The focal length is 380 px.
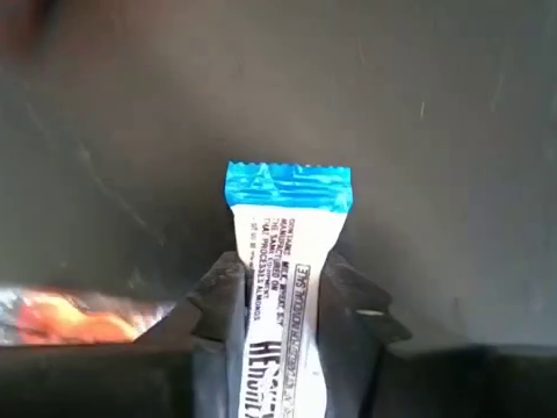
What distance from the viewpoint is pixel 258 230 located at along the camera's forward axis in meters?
0.096

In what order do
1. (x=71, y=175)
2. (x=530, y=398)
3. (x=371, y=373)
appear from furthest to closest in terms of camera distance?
(x=71, y=175)
(x=371, y=373)
(x=530, y=398)

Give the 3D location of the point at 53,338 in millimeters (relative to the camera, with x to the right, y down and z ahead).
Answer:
(-80, 46, 127)

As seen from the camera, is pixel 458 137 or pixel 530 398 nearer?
pixel 530 398

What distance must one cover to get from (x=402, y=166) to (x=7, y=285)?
0.473 feet

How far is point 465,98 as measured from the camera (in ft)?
0.435

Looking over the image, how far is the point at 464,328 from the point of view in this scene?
13.8 centimetres

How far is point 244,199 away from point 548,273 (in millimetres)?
113

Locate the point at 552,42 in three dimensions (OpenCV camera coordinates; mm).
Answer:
(91, -56, 134)

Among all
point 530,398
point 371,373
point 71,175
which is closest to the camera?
point 530,398

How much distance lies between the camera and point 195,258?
129 mm

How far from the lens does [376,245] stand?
5.26 inches

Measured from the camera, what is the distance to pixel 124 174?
12.5cm

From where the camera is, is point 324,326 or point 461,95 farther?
point 461,95

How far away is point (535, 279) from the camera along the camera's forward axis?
13.8cm

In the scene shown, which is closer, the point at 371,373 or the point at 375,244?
the point at 371,373

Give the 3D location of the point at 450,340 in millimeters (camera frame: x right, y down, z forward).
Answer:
(27, 21, 62)

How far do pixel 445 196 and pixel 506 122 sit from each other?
3.2 centimetres

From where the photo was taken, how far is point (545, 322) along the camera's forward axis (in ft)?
0.458

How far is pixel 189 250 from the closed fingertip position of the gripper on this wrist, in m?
0.036

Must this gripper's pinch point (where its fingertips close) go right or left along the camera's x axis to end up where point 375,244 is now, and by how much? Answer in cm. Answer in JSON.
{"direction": "right", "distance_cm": 3.3}

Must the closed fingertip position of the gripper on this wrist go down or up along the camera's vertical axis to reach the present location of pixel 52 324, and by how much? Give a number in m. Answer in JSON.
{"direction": "down", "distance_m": 0.024}

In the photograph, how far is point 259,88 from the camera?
0.417ft

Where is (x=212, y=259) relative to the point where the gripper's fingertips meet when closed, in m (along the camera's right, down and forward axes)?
(-0.023, 0.000, 0.020)

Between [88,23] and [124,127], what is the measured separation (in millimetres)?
37

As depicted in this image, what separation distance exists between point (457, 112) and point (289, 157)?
0.059 m
